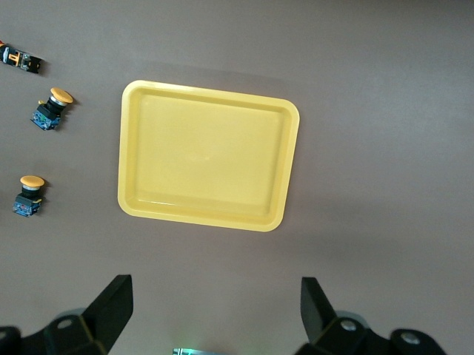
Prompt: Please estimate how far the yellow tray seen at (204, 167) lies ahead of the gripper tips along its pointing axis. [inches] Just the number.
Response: 16.9

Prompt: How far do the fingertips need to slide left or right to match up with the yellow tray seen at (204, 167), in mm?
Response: left: 55

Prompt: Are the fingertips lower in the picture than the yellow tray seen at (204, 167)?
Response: yes

